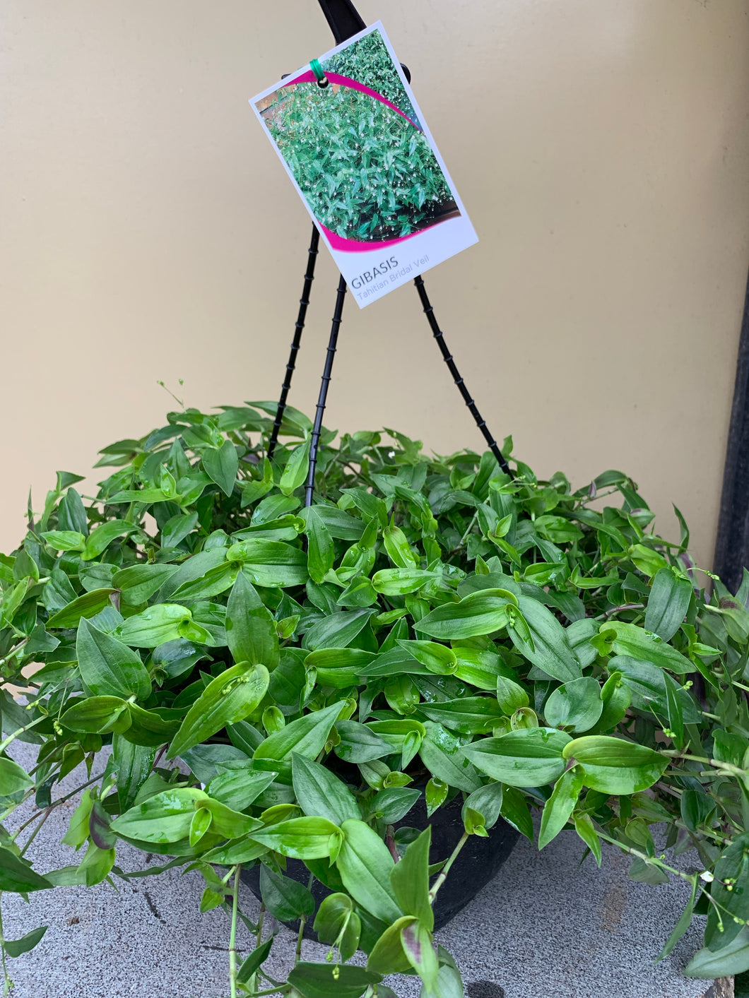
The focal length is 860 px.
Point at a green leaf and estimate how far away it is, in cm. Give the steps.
Position in the image: (521, 756)
Opposite edges: (463, 753), (561, 754)
Size in the image = sqrt((561 - 463)^2 + (754 - 753)^2) = 98 px
Actual size ≈ 4.4 cm
Depth = focal length * actual size / size in the image = 860 * 4.4 / 98 = 38.6 cm
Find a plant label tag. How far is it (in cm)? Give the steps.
Position in the image: (365, 166)
Opposite edges: (319, 58), (413, 277)
Size in the image = sqrt((413 - 319)^2 + (277 - 58)^2) = 238 px
Actual size ≈ 15.2 cm
Depth = focal length * actual size / size in the image = 860 * 15.2 / 238 = 54.9 cm
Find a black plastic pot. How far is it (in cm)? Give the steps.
Position in the image: (444, 843)
Opposite edges: (251, 889), (514, 845)
Size in the image = sqrt((514 - 251)^2 + (889 - 845)^2) = 267 px
Actual size ≈ 15.8 cm
Depth = focal length * actual size / size in the image = 860 * 15.8 / 267 = 50.9 cm
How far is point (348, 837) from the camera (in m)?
0.371
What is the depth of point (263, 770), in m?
0.393
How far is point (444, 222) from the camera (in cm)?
55.9
